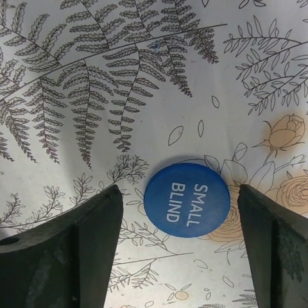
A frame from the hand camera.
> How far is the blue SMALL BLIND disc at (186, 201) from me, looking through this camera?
Maybe 6.1 in.
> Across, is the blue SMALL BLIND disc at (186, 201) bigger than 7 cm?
No.
